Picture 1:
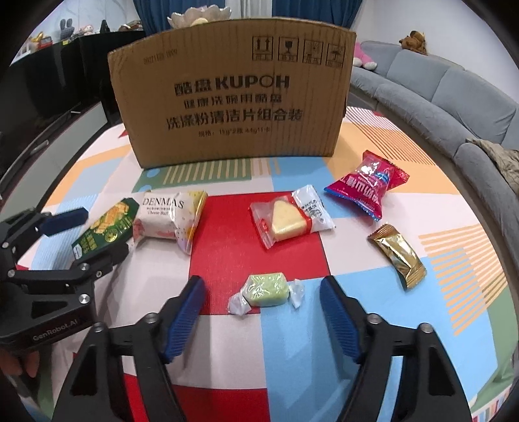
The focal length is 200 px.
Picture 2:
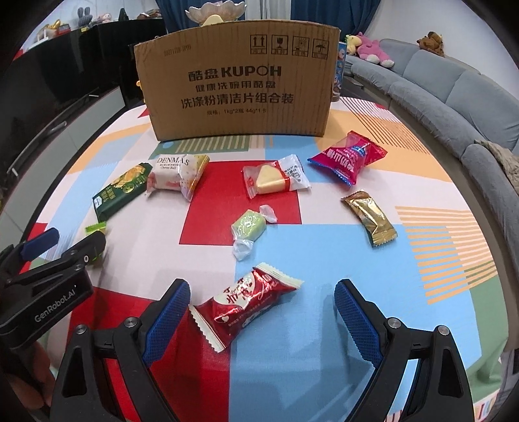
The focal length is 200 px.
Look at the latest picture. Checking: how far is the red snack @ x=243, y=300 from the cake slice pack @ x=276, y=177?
About 112 millimeters apart.
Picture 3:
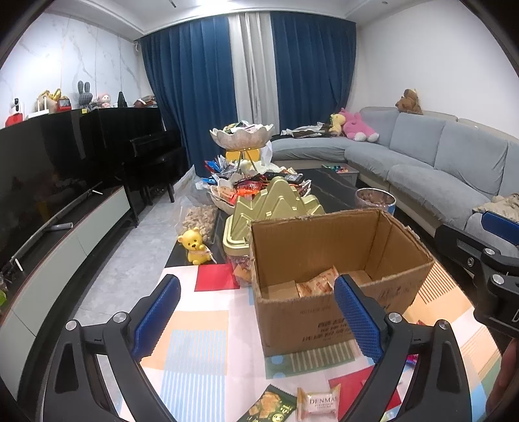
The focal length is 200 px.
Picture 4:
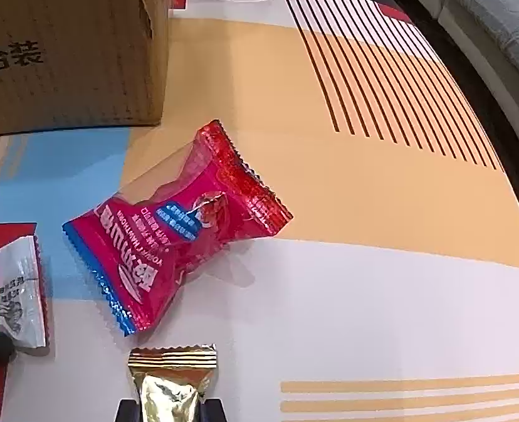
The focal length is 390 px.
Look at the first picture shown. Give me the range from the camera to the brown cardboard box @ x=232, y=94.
The camera is 151 millimeters from the brown cardboard box @ x=232, y=94.
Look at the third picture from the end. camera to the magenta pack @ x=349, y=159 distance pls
Roughly 173 millimeters.
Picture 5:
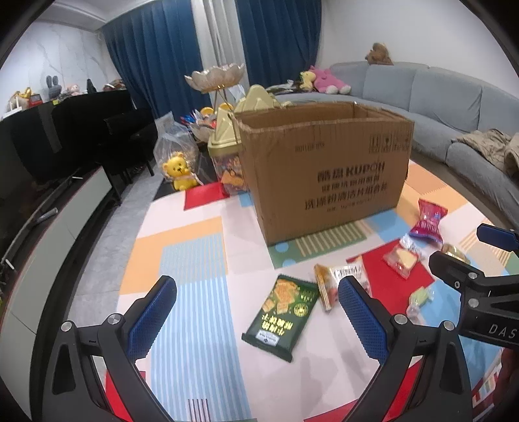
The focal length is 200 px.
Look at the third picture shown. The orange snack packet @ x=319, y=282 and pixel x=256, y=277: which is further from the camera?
It's the orange snack packet @ x=319, y=282.
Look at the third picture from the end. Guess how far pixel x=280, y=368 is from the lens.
Around 229 millimeters.
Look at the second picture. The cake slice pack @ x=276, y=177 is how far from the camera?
The camera is 175 millimeters from the cake slice pack @ x=276, y=177.
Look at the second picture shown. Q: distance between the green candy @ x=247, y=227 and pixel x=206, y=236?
About 35 millimeters.
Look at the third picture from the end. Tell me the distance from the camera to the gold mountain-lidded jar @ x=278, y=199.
335 millimeters.
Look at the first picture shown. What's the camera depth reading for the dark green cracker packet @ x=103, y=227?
The dark green cracker packet @ x=103, y=227 sits about 140 millimeters away.
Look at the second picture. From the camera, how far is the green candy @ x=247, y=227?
144 millimeters.
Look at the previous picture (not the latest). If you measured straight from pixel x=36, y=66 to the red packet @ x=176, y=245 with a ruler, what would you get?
Roughly 103 millimeters in a straight line.
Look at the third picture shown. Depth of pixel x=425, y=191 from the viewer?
It's roughly 783 millimeters from the lens.
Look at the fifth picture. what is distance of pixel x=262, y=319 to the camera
Its depth is about 175 millimeters.
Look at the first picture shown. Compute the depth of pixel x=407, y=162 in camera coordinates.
Roughly 229 millimeters.
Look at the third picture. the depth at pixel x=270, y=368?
Close to 231 millimeters.
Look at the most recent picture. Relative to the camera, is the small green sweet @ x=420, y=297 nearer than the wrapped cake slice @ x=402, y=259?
Yes
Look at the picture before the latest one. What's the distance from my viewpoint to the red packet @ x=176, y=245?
About 123 millimeters.
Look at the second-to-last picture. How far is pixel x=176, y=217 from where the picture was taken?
121 millimeters.
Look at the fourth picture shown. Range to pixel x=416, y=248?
Approximately 173 millimeters.
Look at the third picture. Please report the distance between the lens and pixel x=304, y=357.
Its depth is about 240 millimeters.
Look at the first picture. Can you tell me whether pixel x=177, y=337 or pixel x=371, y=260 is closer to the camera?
I'd say pixel x=177, y=337.
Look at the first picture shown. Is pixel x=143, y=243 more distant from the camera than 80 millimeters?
Yes
